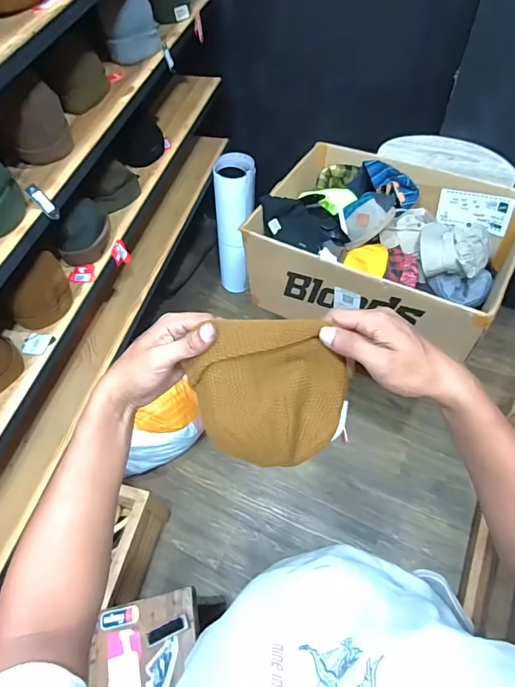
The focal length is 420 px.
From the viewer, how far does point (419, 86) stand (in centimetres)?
131.1

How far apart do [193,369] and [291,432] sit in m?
0.112

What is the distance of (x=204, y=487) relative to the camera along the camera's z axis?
1.568m

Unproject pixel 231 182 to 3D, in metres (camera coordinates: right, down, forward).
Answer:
(-0.098, -0.611, 1.608)

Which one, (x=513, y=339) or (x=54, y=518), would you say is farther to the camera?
(x=513, y=339)

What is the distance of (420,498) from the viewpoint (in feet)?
4.826

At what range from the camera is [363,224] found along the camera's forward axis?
1.235 metres

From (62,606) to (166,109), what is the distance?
1489 mm

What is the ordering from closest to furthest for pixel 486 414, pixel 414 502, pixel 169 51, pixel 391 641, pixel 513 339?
pixel 391 641 → pixel 486 414 → pixel 169 51 → pixel 414 502 → pixel 513 339

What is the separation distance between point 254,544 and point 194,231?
5.043 ft

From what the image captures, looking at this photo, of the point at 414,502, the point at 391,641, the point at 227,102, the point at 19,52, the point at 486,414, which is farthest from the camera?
the point at 227,102

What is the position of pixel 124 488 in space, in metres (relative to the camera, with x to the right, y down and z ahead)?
(-0.421, 0.462, 1.305)

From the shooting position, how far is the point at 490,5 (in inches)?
40.77

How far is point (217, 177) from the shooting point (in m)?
1.588

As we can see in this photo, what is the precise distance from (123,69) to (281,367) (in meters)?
1.112

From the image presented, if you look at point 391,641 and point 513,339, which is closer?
point 391,641

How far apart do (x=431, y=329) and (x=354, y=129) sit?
883 mm

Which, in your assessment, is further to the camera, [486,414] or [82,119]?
[82,119]

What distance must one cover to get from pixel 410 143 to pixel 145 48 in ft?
2.651

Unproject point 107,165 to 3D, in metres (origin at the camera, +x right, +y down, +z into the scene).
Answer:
(-0.389, -0.460, 1.091)

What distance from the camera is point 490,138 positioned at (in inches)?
48.98

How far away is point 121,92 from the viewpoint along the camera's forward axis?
40.53 inches

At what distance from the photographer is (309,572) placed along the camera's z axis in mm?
444
